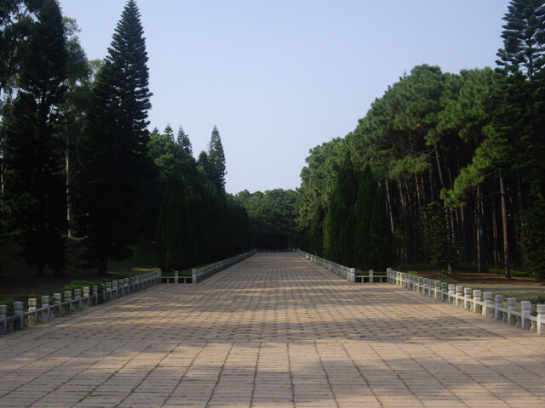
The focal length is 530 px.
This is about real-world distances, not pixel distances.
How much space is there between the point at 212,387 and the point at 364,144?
42083 mm

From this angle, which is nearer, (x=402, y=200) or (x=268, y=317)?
(x=268, y=317)

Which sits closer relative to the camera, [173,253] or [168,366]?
[168,366]

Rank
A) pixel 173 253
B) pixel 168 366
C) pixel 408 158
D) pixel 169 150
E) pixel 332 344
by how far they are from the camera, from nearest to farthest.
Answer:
pixel 168 366 → pixel 332 344 → pixel 173 253 → pixel 408 158 → pixel 169 150

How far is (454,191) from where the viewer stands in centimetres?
3133

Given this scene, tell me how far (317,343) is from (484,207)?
37.4 meters

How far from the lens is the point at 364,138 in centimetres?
4509

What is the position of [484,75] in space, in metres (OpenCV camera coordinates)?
(13.80, -8.41, 34.84)

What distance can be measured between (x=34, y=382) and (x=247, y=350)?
3.83m

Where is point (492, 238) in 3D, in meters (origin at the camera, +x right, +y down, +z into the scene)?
(21.29, 3.34, 51.69)

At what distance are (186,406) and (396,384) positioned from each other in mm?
2955

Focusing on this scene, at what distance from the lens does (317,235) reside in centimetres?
5856

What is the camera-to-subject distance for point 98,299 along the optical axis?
1886cm

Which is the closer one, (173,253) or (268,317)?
(268,317)

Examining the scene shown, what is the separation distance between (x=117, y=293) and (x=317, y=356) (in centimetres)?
1321

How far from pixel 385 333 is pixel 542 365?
4015mm

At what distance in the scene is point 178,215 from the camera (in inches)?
1261

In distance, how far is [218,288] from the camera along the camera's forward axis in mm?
25203

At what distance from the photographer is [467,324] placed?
44.4 feet

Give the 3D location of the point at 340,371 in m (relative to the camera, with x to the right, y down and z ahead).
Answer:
(1.05, 2.60, 8.27)

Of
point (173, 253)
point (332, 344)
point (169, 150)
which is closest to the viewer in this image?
point (332, 344)

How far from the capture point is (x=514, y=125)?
2944 cm

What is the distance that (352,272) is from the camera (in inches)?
1131
